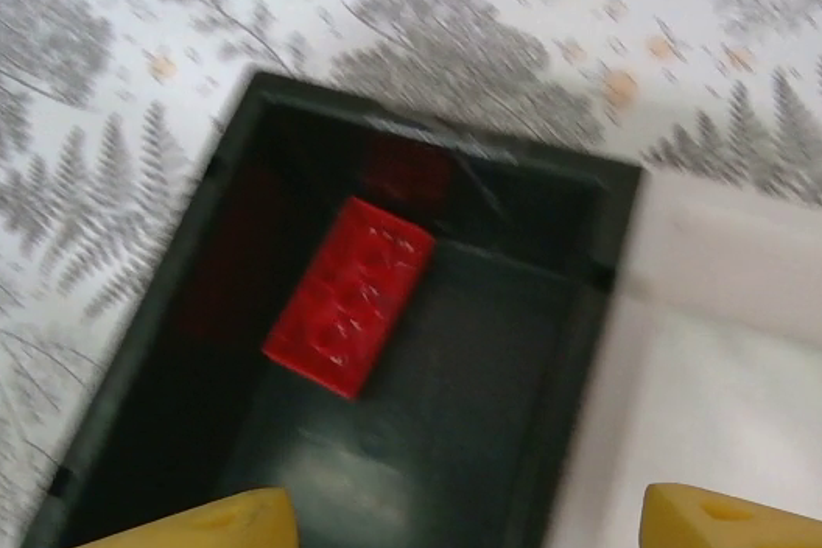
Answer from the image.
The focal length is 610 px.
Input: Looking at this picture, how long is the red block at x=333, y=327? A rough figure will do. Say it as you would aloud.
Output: Six centimetres.
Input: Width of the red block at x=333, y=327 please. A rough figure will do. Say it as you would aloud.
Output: Four centimetres.
